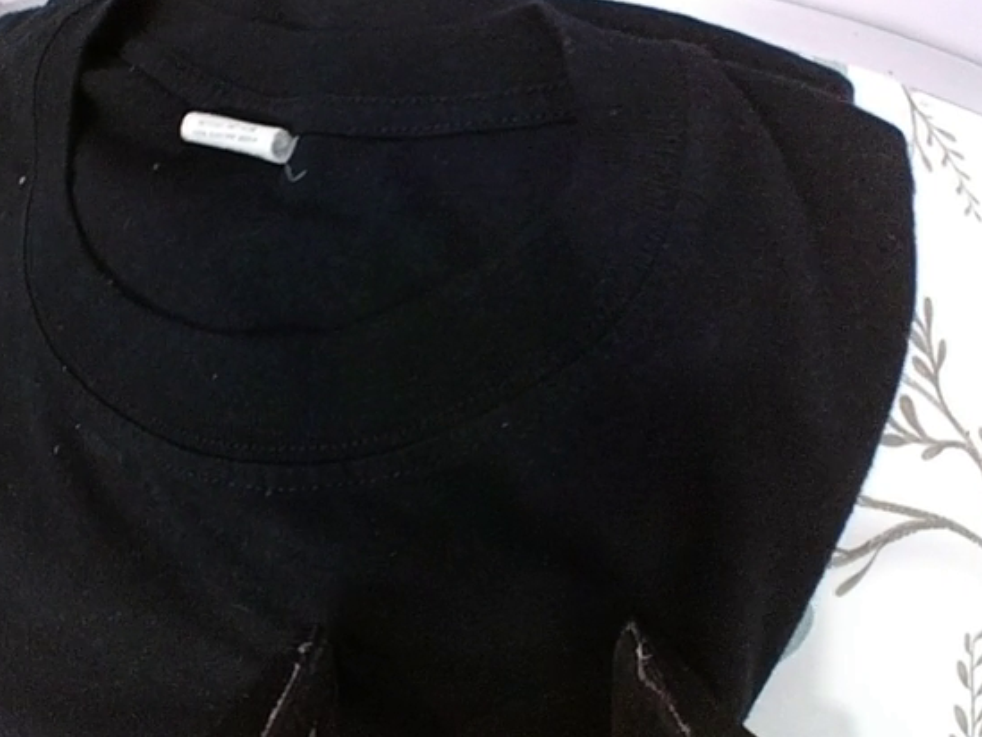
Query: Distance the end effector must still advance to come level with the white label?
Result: 7.8 cm
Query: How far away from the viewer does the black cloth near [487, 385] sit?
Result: 9.9 cm
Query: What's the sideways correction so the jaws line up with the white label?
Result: Left 6.3 cm
